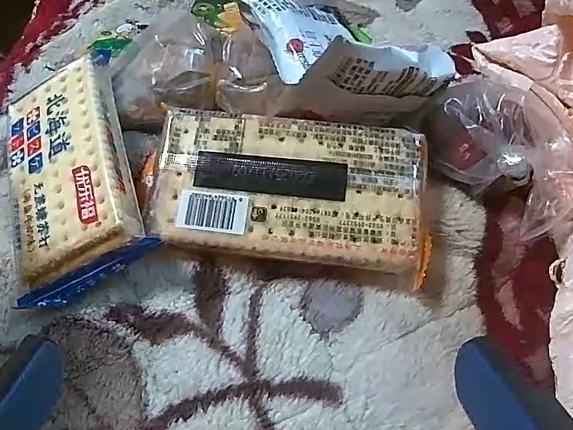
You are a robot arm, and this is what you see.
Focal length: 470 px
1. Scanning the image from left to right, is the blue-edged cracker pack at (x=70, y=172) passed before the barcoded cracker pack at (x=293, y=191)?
yes
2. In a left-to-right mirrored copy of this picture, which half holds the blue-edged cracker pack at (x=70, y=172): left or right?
right
